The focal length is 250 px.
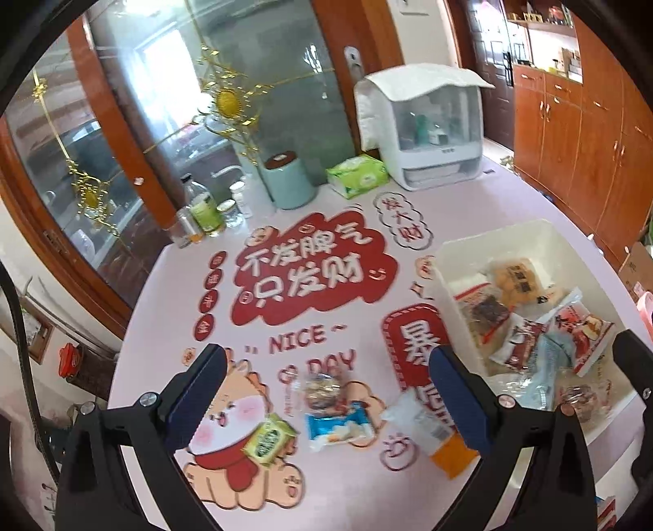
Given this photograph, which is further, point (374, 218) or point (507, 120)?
point (507, 120)

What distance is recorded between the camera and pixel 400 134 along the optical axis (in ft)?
1.498

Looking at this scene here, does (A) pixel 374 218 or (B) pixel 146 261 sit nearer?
(A) pixel 374 218

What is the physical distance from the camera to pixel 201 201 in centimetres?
61.0

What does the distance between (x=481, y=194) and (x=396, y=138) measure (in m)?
0.247

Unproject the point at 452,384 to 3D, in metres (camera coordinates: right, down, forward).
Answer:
(0.051, 0.043, 0.085)

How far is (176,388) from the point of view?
0.072 meters

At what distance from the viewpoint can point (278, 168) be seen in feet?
1.863

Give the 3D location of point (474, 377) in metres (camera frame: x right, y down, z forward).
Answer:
(0.057, 0.038, 0.078)

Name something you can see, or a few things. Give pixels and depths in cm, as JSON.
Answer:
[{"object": "blue-white packet", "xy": [340, 425], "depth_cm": 25.7}, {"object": "white-orange packet", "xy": [432, 433], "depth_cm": 22.3}, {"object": "green-yellow packet", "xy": [269, 439], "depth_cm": 26.8}]

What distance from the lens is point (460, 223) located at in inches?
17.92

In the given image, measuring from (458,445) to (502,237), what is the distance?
11.51 inches

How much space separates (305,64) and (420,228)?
0.514 metres

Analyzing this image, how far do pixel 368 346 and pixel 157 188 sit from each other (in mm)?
742

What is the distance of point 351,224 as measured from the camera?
21.32 inches

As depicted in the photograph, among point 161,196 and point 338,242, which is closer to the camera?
point 338,242

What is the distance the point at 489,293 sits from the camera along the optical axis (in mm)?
287

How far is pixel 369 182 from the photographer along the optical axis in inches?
23.47
